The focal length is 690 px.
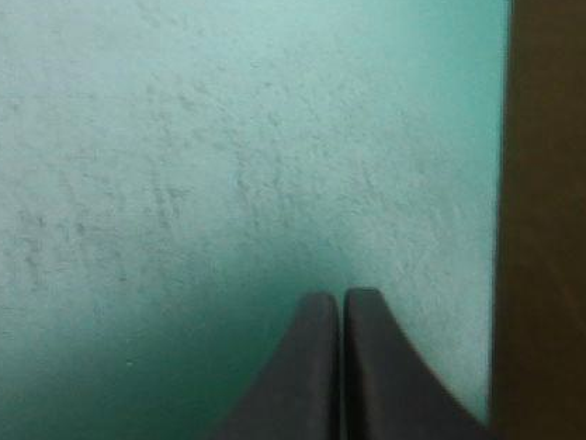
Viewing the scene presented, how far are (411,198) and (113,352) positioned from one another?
9.03 inches

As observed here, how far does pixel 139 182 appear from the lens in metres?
0.365

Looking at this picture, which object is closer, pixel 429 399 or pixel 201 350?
pixel 429 399

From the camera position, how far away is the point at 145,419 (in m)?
0.327

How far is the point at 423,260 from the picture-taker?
459mm

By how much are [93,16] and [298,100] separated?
0.134 meters

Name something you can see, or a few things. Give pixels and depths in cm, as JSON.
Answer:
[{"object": "cover", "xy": [173, 68], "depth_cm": 40.0}]

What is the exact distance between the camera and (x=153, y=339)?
1.120 feet

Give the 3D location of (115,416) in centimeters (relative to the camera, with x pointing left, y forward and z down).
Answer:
(7.7, 32.1, 8.6)

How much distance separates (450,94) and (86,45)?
0.949ft

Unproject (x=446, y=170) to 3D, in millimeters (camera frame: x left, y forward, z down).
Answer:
(-113, 505, -36)

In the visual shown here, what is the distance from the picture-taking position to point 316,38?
477mm

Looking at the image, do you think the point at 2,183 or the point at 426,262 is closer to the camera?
the point at 2,183

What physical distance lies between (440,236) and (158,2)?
0.240 meters

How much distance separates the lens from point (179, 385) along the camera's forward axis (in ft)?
1.116

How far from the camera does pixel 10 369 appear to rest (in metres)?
0.304

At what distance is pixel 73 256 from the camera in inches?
13.13

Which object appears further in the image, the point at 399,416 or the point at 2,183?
the point at 2,183
